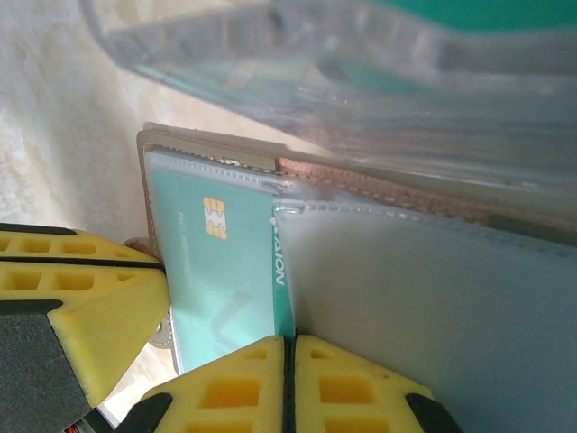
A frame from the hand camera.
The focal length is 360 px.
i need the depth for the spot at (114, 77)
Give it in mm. 113 millimetres
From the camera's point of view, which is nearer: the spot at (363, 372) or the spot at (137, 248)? the spot at (363, 372)
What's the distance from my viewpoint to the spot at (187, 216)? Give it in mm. 102 millimetres
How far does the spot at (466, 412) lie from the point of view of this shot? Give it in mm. 66 millimetres
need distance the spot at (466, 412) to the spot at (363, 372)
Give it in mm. 20 millimetres
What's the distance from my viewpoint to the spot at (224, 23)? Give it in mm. 79 millimetres
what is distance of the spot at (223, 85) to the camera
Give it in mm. 85 millimetres
